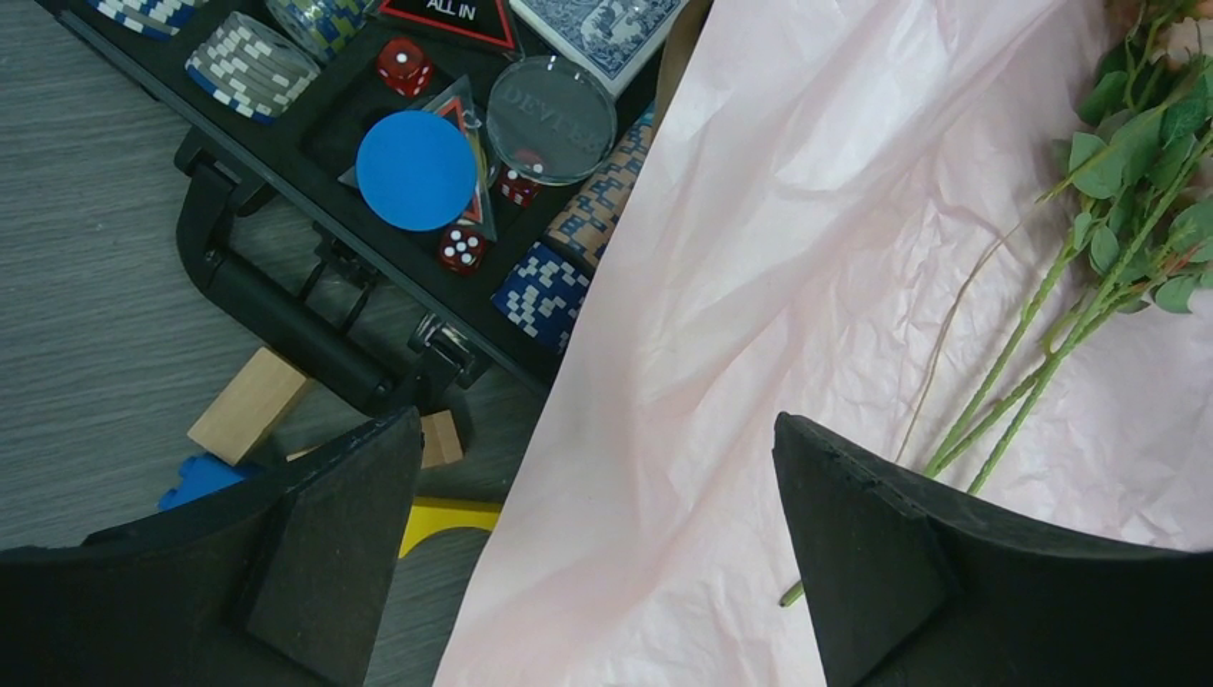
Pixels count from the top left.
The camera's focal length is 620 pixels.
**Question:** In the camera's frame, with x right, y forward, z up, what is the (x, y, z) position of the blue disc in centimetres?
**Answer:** [-8.1, 26.0, 7.5]

